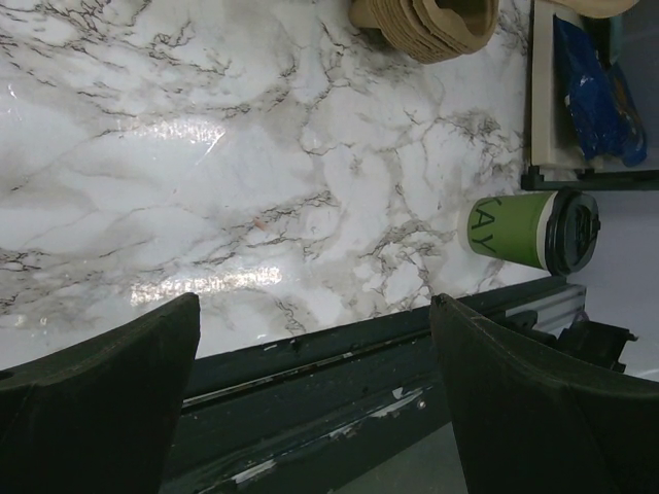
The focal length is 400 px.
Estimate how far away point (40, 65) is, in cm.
20.2
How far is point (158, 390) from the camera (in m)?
0.113
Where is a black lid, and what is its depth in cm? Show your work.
Location: (573, 225)
Edges: (560, 275), (582, 192)
Size in the image = sqrt((582 - 560)^2 + (275 - 192)^2) = 86 px
True size ≈ 8.2 cm
Distance from the camera = focal length * true size / size in the image = 400 * 8.2 / 86 = 38.1 cm
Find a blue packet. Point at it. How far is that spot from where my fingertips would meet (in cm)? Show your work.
Where the fingertips would meet: at (314, 302), depth ≈ 14.9 cm
Blue packet: at (595, 93), depth ≈ 48.8 cm
Ahead = object depth - fingertip depth = 48.8 - 14.9 = 33.9 cm
Right of the fingertips ≈ 32.9 cm
Down from the fingertips ≈ -21.3 cm
Straight-line distance = sqrt(ahead^2 + right^2 + down^2) = sqrt(33.9^2 + 32.9^2 + (-21.3)^2) = 51.8 cm
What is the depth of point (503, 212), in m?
0.421
